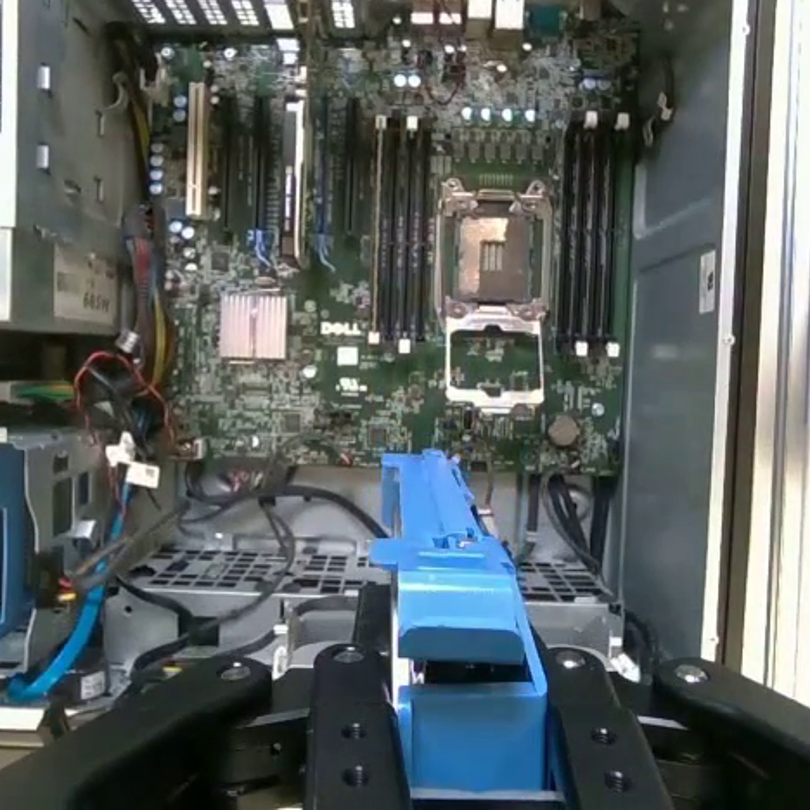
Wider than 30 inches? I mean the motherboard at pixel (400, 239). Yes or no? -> No
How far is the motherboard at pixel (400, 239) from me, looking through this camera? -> Depth: 0.451 meters.
